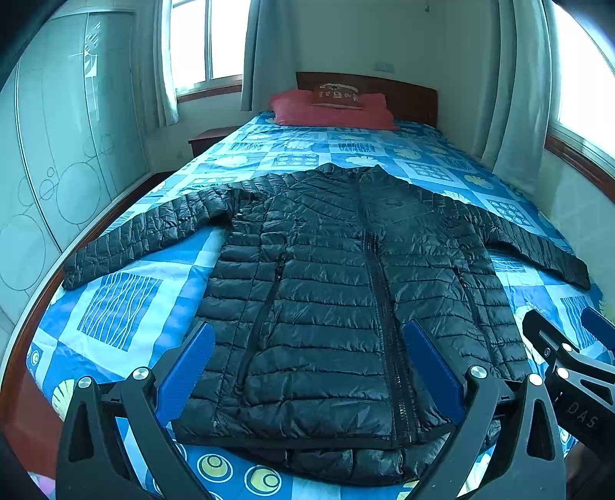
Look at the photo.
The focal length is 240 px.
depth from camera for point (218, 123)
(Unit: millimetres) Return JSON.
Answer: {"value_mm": 1705}
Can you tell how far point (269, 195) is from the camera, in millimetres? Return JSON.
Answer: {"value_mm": 498}
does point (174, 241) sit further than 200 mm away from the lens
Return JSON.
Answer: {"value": true}
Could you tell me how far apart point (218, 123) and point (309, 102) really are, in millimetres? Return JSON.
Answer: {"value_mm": 923}
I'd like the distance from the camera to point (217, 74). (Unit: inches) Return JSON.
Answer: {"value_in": 59.8}
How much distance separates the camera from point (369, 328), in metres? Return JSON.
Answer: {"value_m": 0.264}
